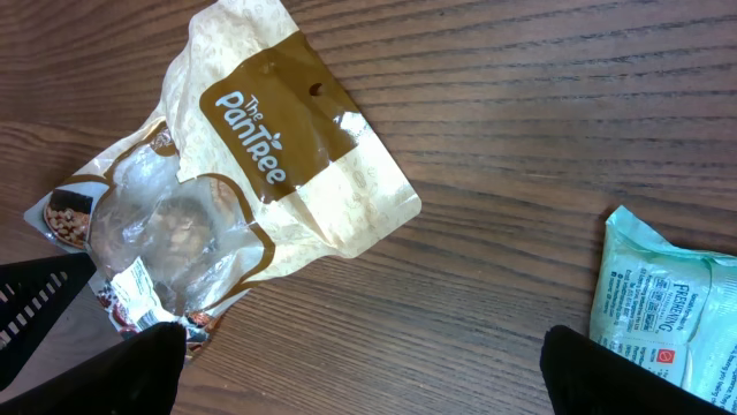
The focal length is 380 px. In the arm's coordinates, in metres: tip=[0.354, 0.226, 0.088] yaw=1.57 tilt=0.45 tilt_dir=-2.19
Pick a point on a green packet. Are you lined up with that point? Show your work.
Green packet: at (663, 310)
Going straight down, the gripper lands at: (438, 246)
Gap right in the image ~ 0.084 m
Gap up in the image ~ -0.008 m
Image right, in the arm's axes = (cos(yaw), sin(yaw)) = (cos(1.57), sin(1.57)) = (0.001, 1.000)
Image up, in the arm's axes = (-sin(yaw), cos(yaw)) = (-1.000, 0.001)
Move = gap right * image right + gap up * image up = 0.084 * (0.001, 1.000) + (-0.008) * (-1.000, 0.001) = (0.008, 0.084) m
Target = tip + move = (0.354, 0.226) + (0.008, 0.084) = (0.362, 0.310) m
Distance to move = sqrt(0.008**2 + 0.084**2) = 0.084 m
Lined up (within 0.02 m)? 0.084 >= 0.02, so no
